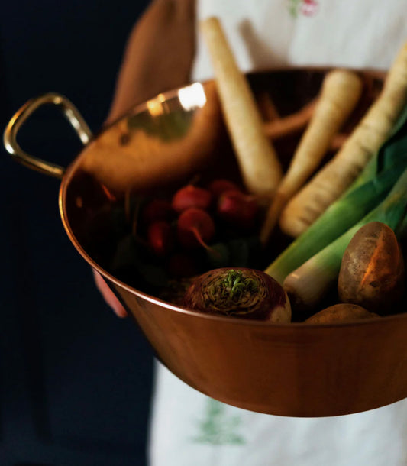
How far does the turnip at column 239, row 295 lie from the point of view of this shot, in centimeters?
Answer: The turnip at column 239, row 295 has a depth from the camera of 66 cm.
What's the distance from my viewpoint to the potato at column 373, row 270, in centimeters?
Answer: From where the picture was taken, the potato at column 373, row 270 is about 68 cm away.
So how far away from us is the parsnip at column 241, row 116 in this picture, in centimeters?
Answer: The camera sees the parsnip at column 241, row 116 at a depth of 99 cm.
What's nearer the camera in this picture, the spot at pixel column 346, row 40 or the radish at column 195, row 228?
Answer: In the depth comparison of the spot at pixel column 346, row 40 and the radish at column 195, row 228, the closer one is the radish at column 195, row 228.
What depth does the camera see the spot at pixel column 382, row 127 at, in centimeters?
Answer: Along the camera's viewing axis, the spot at pixel column 382, row 127 is 93 cm out.
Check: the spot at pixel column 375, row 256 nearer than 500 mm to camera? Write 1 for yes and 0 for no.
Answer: 0
